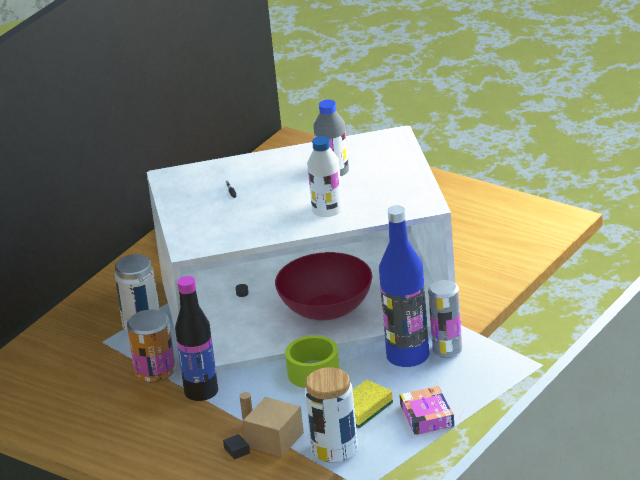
The can at (445,318) — how wide is it in reality in metres? Tell me briefly. -> The width of the can at (445,318) is 0.05 meters.
To grasp the bottle at (324,179), what opening width is needed in metres? Tell me briefly. -> The bottle at (324,179) measures 0.05 meters across.
What's the spatial distance between the bottle at (324,179) and the sponge at (370,401) in metres? Tell me briefly. -> The distance separating the bottle at (324,179) and the sponge at (370,401) is roughly 0.39 meters.
Work out how long the bottle at (324,179) is. (Unit: metres) Tell me briefly. -> Judging from the image, the bottle at (324,179) is about 0.15 meters long.
Compute the real length of the can at (445,318). (Unit: metres) Tell me briefly. -> Judging from the image, the can at (445,318) is about 0.14 meters long.
